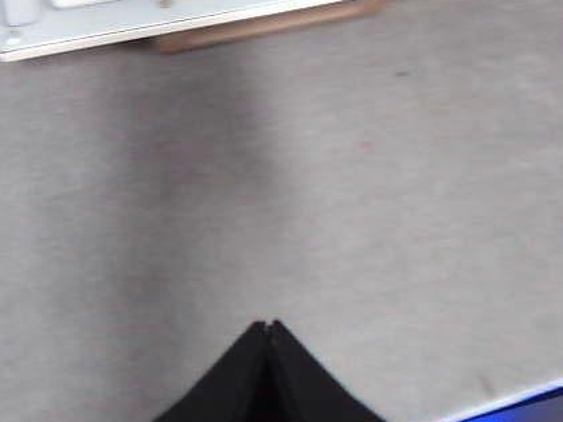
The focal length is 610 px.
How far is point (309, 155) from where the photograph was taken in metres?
0.336

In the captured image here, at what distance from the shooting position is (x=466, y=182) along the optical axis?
34.0cm

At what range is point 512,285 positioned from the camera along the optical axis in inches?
12.92

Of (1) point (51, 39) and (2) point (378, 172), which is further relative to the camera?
(2) point (378, 172)

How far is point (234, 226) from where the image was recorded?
0.322m

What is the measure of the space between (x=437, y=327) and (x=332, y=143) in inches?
4.45

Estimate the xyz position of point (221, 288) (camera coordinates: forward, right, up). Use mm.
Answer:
(313, -31, -40)

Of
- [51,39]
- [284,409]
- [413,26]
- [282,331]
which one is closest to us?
[284,409]

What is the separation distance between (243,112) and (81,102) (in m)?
0.089

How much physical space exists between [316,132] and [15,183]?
0.163 meters

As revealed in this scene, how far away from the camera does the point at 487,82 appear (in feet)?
1.167

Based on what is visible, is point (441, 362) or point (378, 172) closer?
point (441, 362)

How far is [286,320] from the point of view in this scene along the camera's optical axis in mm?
313

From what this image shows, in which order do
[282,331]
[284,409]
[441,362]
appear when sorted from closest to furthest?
[284,409] < [282,331] < [441,362]

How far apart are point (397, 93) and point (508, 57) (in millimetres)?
71

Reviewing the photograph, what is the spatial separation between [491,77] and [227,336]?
21.0 centimetres

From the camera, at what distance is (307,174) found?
1.092 feet

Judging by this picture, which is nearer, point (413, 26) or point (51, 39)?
point (51, 39)

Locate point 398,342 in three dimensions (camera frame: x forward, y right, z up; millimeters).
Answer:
(315, 60, -68)

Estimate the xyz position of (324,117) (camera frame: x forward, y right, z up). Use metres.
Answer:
(0.342, 0.024, 0.052)

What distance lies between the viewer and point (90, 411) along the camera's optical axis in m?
0.293

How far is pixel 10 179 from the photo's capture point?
0.318m

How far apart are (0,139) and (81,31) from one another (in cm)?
7.8
